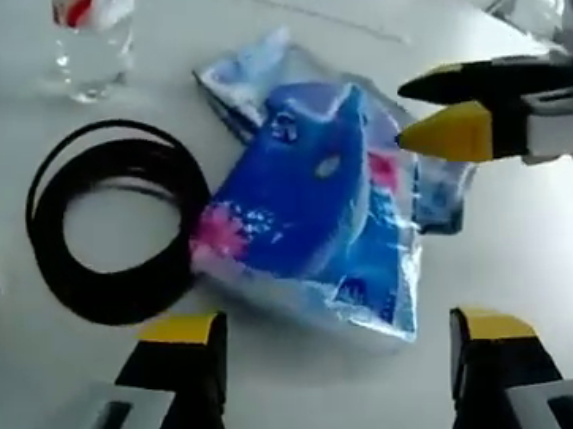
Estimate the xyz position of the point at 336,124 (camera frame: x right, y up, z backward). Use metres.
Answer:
(0.029, 0.054, -0.194)

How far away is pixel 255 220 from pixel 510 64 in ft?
0.61

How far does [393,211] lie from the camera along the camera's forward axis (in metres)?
0.18

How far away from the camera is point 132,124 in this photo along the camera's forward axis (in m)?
0.18

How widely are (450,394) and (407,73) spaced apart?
13.00 inches

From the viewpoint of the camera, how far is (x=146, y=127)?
0.19 metres

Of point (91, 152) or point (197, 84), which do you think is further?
point (197, 84)

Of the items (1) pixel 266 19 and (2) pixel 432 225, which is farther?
(1) pixel 266 19

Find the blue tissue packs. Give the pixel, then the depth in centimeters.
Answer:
(320, 200), 15.8 centimeters

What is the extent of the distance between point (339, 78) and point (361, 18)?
23.1 cm

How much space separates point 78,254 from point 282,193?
0.11m

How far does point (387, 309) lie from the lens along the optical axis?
145 millimetres

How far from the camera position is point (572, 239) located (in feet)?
0.80

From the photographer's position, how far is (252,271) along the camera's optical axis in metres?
0.13

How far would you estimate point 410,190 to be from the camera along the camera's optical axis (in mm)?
202

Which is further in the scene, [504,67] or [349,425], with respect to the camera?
[504,67]

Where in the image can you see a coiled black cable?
(116,235)

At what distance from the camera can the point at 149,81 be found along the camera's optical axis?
0.24 m

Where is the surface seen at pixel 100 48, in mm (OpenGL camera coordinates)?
(-127, 102, -176)
